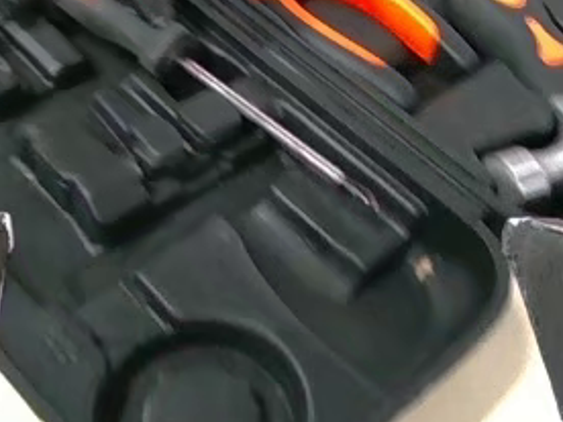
Could you estimate how far pixel column 276, row 400 is from the camera? No need to be exact. Answer in a sentence.
Measured from the camera, pixel column 276, row 400 is 22 cm away.
For this image, determine the depth of the orange-and-black-handled screwdriver seen at column 176, row 58. No need to be exact. Answer in a sentence.
The orange-and-black-handled screwdriver seen at column 176, row 58 appears at a camera distance of 29 cm.
distance from camera to pixel column 272, row 329? No need to be exact. Answer in a sentence.
Relative to the camera, pixel column 272, row 329 sits at a depth of 23 cm.
